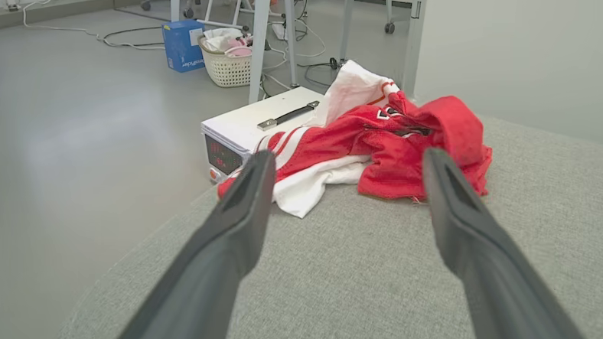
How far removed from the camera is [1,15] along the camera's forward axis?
7.305 ft

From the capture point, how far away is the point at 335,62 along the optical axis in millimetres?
1651

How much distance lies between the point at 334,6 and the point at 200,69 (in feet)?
4.97

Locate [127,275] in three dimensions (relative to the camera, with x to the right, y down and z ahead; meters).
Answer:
(-0.138, 0.083, 0.316)

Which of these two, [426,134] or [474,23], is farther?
[474,23]

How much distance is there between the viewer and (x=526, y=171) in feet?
1.20

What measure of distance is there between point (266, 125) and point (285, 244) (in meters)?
0.58

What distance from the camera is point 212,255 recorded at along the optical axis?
76 millimetres

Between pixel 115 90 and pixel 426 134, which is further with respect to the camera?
pixel 115 90

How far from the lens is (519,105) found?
66.9 cm

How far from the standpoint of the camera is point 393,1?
2.86 metres

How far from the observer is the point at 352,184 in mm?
364

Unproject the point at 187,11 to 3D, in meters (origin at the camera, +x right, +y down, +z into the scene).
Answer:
(-0.741, -1.033, 2.401)

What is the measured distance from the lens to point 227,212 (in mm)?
85

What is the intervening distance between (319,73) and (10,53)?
1598 millimetres

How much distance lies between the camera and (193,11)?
2390 mm

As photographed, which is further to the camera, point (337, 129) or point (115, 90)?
point (115, 90)

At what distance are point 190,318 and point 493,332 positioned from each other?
50 millimetres

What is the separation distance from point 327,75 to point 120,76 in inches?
35.49

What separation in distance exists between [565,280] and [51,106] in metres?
1.62

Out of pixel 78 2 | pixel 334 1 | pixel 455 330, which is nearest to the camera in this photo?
pixel 455 330

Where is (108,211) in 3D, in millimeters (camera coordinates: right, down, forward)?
(-459, 98, 937)

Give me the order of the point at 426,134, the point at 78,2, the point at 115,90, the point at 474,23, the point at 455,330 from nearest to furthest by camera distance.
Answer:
the point at 455,330 < the point at 426,134 < the point at 474,23 < the point at 115,90 < the point at 78,2
